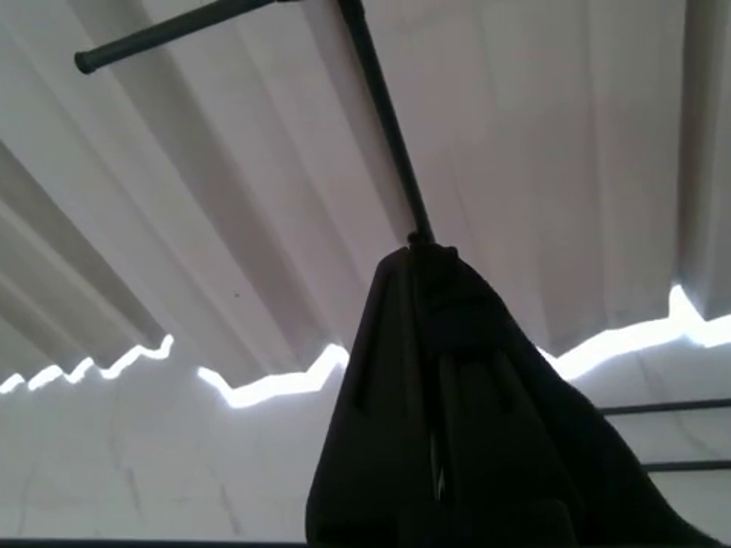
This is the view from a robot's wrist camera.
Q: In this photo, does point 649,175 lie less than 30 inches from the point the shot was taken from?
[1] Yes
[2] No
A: [2]
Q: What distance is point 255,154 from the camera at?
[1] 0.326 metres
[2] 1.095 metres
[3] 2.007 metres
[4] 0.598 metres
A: [2]
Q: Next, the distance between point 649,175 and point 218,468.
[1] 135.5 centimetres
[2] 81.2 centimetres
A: [1]
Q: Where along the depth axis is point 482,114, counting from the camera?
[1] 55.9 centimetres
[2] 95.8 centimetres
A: [2]
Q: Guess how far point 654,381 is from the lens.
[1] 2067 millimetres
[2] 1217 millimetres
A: [2]
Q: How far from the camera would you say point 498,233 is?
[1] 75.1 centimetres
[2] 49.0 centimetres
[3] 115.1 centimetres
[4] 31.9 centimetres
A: [3]
